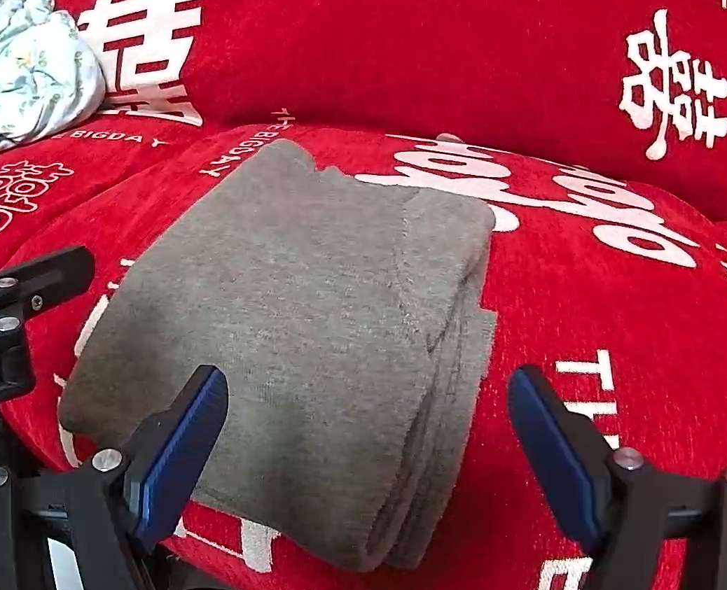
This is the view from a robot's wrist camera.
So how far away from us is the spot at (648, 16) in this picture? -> about 38.5 centimetres
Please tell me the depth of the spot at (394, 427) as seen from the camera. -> about 16.1 centimetres
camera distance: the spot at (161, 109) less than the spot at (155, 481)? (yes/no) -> no
